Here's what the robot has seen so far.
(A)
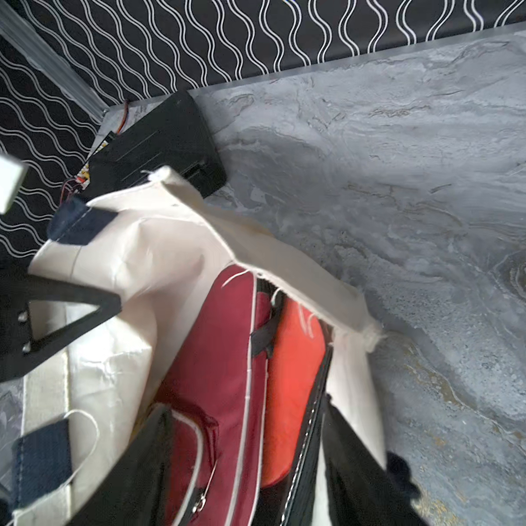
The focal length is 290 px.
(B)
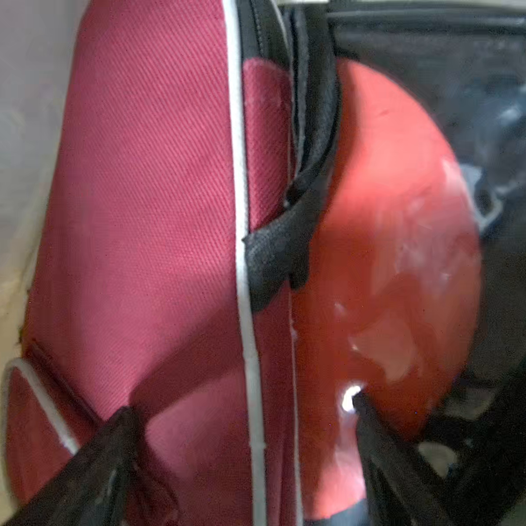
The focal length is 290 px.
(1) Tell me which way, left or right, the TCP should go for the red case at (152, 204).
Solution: Left
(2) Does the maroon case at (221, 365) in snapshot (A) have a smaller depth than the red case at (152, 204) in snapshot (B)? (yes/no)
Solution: No
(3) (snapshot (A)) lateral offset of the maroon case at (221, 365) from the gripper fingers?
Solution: Left by 0.033 m
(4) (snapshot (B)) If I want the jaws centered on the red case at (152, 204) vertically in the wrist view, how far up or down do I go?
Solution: Up by 0.062 m
